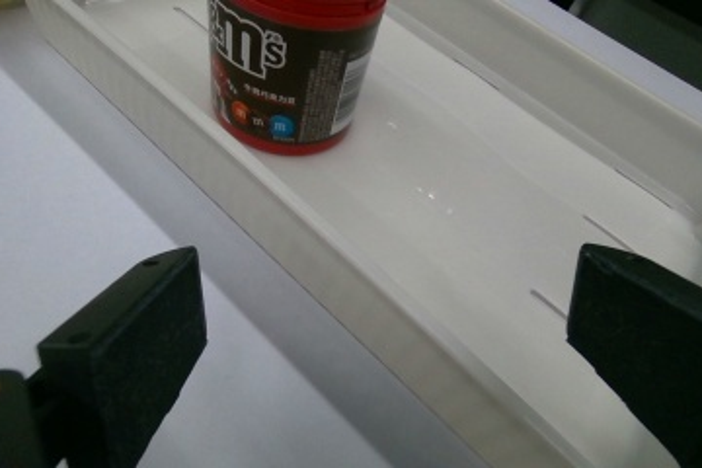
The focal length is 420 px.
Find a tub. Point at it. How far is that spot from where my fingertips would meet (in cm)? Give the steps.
Where the fingertips would meet: pixel (383, 266), depth ≈ 11.2 cm
Tub: pixel (293, 75), depth ≈ 15.0 cm
Ahead = object depth − fingertip depth = 15.0 − 11.2 = 3.8 cm
Right of the fingertips ≈ -2.9 cm
Down from the fingertips ≈ -6.5 cm
Straight-line distance = √(ahead² + right² + down²) = √(3.8² + (-2.9)² + (-6.5)²) = 8.1 cm
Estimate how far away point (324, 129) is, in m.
0.177
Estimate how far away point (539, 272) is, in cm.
18.0
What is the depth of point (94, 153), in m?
0.165
